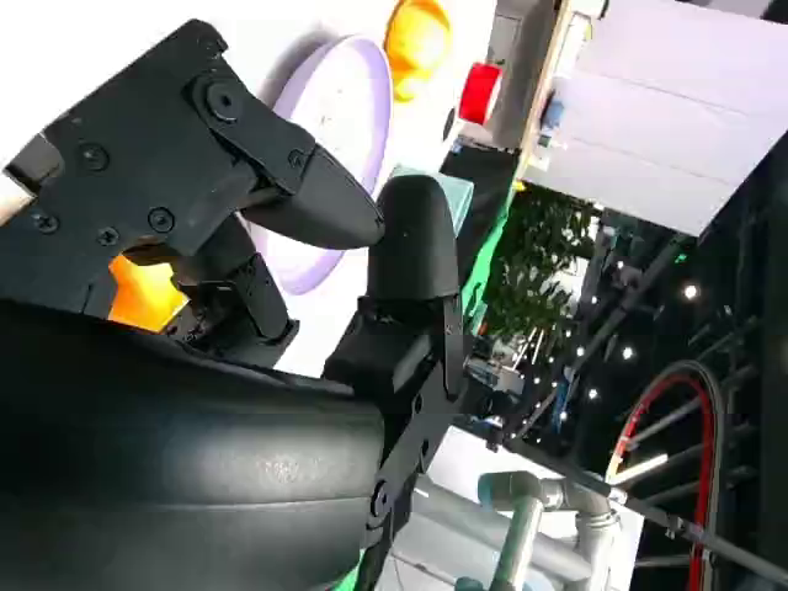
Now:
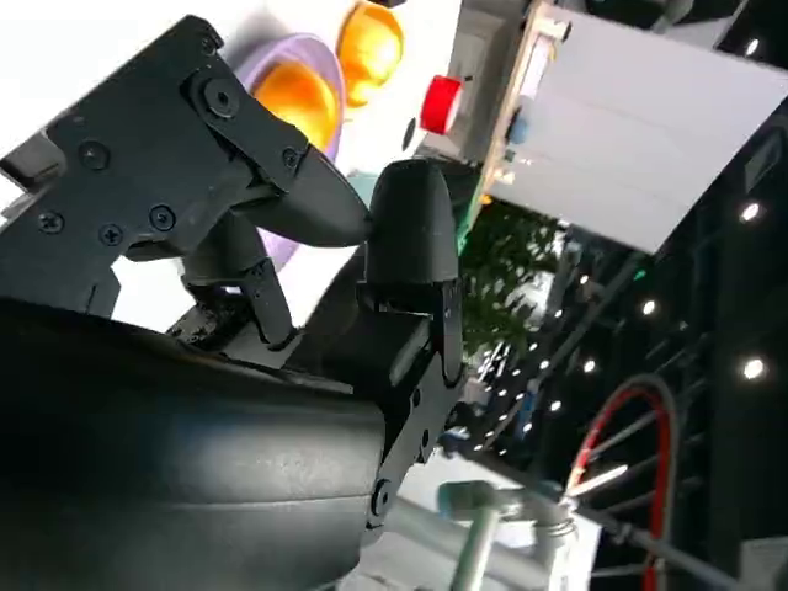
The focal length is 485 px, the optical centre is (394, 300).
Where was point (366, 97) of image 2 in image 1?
[413, 92]
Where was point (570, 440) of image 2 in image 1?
[608, 428]
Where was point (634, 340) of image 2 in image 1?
[675, 326]
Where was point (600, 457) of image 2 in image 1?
[639, 446]
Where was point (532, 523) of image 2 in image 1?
[574, 514]
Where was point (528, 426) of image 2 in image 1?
[564, 414]
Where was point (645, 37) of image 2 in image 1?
[684, 10]
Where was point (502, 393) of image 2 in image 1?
[537, 381]
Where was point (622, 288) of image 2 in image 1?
[662, 273]
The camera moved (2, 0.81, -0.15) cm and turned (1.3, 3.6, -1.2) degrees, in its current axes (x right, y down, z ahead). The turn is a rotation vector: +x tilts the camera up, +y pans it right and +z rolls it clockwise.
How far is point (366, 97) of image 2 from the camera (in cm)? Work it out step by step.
Match in image 1: (413, 92)
Lens distortion: small
Corrected for the turn = (413, 92) rotated by (-1.3, -3.6, 1.2) degrees = (387, 105)
Parallax in x = 387 - 366 = 21 px
Pixels from centre = 387 - 394 = -7 px
Depth = (focal length · move right - pixels from centre · move ahead) / parallax = (485 · 2 - (-7) · (-0.15)) / 21 = (970 - 1.05) / 21 = 968.95 / 21 = 46.1 cm
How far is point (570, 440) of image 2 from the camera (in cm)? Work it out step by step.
Match in image 1: (608, 428)
Lens distortion: small
Corrected for the turn = (608, 428) rotated by (-1.3, -3.6, 1.2) degrees = (571, 441)
Parallax in x = 571 - 570 = 1 px, too small to triangulate
Estimated depth ≈ 504.9 cm
